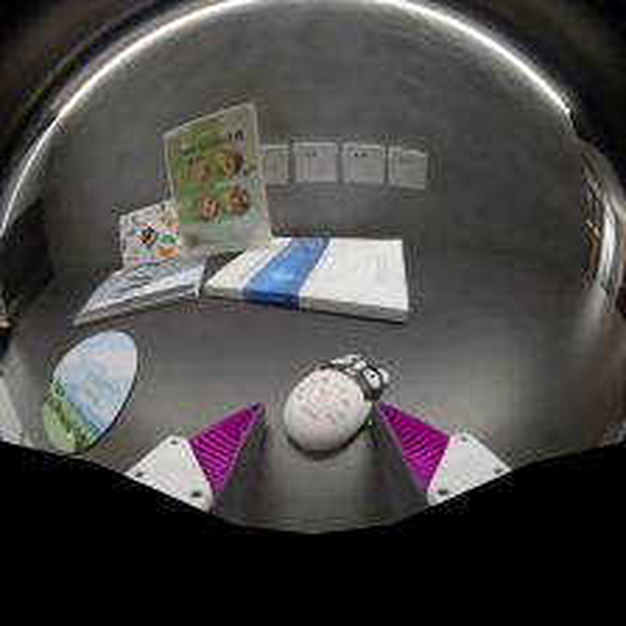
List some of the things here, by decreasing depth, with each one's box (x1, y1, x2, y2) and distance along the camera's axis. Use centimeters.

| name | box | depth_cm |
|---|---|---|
| white patterned card | [120, 201, 184, 268] | 49.1 |
| white wall socket | [293, 143, 338, 182] | 44.7 |
| white wall socket | [344, 143, 386, 184] | 44.6 |
| white wall socket | [388, 148, 428, 190] | 44.5 |
| white wall socket | [260, 145, 288, 184] | 44.2 |
| gray booklet | [73, 257, 207, 327] | 39.6 |
| white and blue book | [204, 238, 408, 321] | 36.0 |
| white panda kitchen timer | [282, 355, 388, 450] | 14.7 |
| white wall socket | [126, 436, 212, 511] | 7.0 |

